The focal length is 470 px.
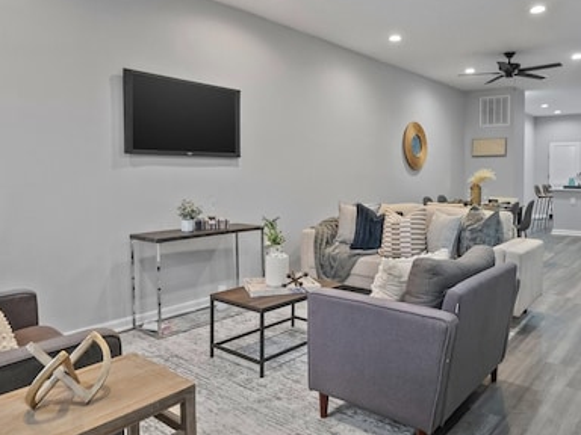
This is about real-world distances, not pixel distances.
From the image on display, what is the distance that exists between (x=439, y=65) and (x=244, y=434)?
238 inches

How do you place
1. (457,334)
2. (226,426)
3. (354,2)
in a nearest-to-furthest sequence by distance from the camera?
1. (457,334)
2. (226,426)
3. (354,2)

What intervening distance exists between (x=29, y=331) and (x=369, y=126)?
499 cm

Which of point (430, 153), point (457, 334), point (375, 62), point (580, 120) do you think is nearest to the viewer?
point (457, 334)

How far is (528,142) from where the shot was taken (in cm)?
1208

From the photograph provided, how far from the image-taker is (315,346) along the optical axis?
246cm

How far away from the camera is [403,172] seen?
7.22 m

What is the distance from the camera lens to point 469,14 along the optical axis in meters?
4.58

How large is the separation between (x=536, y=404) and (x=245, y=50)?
13.2 ft

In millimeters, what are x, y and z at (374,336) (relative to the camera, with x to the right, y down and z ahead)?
(405, 562, 2195)

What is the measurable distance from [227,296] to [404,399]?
4.88 ft

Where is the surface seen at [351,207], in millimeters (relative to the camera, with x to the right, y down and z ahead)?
(707, -115, 5199)

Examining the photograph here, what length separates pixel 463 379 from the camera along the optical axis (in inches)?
88.5

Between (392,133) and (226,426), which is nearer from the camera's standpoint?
(226,426)

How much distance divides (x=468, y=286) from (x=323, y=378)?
90 centimetres

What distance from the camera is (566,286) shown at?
16.6 ft

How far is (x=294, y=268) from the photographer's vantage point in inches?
217

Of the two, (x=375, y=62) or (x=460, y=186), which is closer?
(x=375, y=62)

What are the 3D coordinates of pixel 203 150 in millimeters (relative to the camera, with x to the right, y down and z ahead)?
(-800, -640, 4476)

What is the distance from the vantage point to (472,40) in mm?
5454

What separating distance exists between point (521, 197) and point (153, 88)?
7.27 metres

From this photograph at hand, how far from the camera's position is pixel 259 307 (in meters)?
2.97

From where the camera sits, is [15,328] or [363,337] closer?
[363,337]
